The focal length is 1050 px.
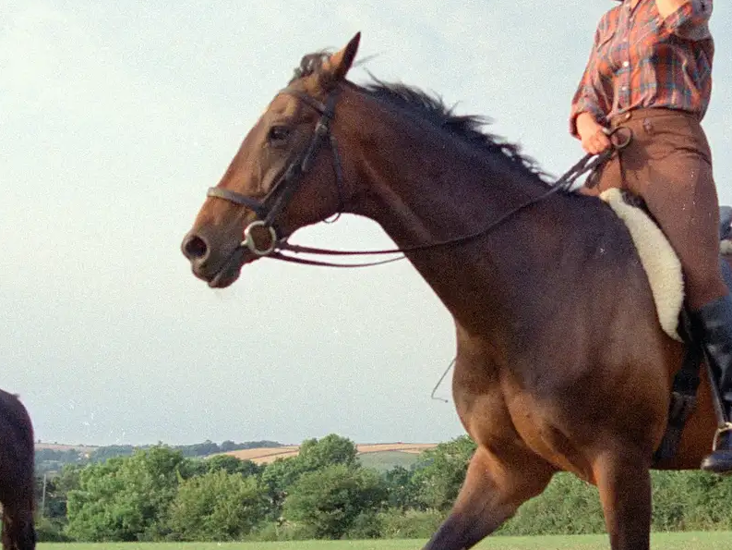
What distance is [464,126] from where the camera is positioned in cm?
510

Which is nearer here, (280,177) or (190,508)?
(280,177)

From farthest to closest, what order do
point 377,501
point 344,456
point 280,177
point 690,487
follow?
1. point 344,456
2. point 377,501
3. point 690,487
4. point 280,177

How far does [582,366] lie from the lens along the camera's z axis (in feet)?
14.9

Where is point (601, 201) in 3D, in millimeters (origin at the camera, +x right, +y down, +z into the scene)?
(1185, -366, 5264)

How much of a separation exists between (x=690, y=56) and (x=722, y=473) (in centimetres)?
210

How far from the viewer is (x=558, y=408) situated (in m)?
4.51

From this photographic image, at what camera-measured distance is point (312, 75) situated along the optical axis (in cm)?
469

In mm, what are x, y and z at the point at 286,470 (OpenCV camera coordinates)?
(-5507, 13591, 73288)

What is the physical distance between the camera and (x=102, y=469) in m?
78.9

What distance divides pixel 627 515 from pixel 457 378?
1001mm

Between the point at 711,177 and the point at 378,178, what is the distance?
5.71 ft

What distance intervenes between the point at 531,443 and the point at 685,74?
204 centimetres

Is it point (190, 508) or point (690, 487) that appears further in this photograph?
point (190, 508)

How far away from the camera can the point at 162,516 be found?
7185cm

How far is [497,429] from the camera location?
4768 mm

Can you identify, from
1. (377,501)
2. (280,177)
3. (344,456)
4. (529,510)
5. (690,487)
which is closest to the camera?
(280,177)

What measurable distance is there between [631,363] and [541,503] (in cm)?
4082

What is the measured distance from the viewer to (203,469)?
7930 centimetres

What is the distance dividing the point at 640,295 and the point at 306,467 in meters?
69.1

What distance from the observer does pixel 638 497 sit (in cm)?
453

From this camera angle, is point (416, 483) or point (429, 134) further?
point (416, 483)

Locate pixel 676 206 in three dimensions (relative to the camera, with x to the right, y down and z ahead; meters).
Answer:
(1.50, -0.33, 5.04)
